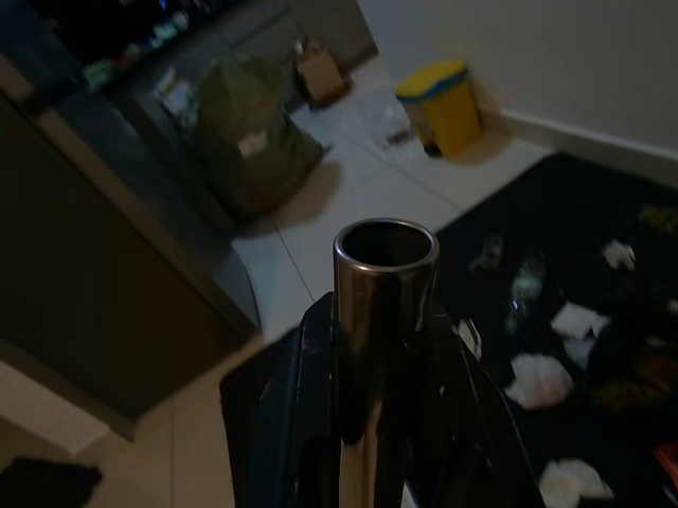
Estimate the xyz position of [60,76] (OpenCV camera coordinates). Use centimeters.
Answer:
(-60.6, -38.1, 92.3)

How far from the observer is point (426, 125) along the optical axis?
50.78 inches

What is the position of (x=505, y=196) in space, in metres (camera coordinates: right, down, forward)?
(0.408, -0.141, 1.063)

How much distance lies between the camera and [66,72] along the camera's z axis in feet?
3.18

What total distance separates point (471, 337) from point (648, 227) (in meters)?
0.39

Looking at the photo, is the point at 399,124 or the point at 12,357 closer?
the point at 12,357

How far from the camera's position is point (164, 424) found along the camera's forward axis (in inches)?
41.83

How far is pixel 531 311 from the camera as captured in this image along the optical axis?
78.8cm

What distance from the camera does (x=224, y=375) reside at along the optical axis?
108.6 centimetres

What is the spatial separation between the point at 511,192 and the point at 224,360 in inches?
33.63

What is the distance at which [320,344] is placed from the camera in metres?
0.07

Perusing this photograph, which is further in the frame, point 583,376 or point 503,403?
point 583,376

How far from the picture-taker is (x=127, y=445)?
3.504 ft

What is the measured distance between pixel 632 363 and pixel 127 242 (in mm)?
932

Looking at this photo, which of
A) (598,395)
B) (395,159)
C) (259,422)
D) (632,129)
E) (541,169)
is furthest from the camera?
(395,159)

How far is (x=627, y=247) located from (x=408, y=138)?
90.9 centimetres

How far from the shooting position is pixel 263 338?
1.11 m

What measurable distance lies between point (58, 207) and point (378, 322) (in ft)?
3.18

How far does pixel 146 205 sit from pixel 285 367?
0.94m

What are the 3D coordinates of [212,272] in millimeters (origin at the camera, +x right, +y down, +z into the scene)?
(-314, 48, 1040)

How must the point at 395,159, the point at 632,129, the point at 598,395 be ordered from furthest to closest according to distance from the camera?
1. the point at 395,159
2. the point at 632,129
3. the point at 598,395

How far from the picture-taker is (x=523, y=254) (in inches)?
35.42

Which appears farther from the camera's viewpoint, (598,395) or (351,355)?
(598,395)
